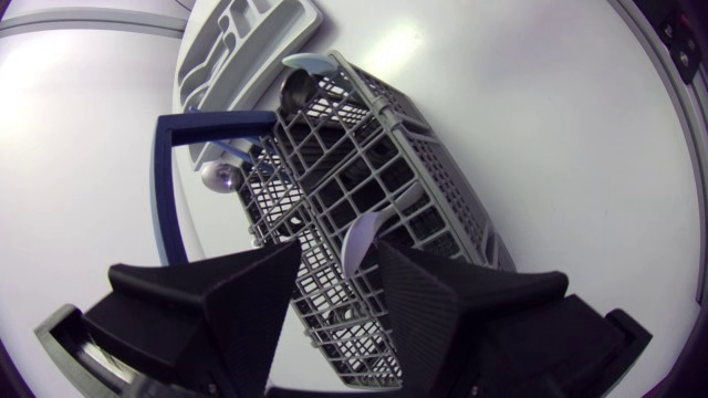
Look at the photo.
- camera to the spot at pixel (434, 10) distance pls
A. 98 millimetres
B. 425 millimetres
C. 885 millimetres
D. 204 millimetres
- D
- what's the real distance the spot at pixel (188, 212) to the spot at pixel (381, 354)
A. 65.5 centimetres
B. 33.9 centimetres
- A
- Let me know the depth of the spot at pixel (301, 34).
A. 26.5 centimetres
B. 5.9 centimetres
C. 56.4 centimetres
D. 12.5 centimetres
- A
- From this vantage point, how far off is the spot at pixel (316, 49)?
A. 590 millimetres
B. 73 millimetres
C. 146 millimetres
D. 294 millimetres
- D
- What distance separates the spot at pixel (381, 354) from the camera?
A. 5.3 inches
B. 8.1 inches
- A
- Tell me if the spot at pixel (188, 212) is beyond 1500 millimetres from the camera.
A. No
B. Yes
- A
